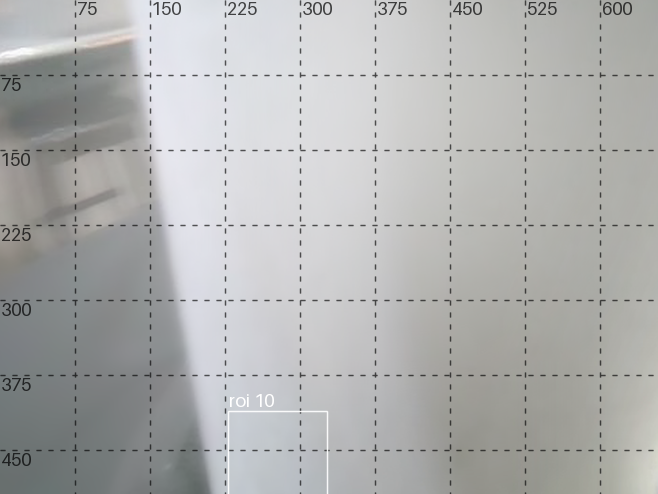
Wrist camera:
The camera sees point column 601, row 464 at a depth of 57 millimeters.
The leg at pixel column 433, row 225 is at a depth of 45 millimeters.
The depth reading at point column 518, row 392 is 51 millimeters.
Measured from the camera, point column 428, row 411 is 52 millimeters away.
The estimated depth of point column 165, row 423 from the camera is 65 millimeters.
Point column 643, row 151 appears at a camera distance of 43 millimeters.
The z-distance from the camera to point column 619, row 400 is 54 millimeters.
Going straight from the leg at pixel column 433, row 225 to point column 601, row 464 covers 34 millimeters.
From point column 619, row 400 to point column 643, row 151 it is 25 millimeters.
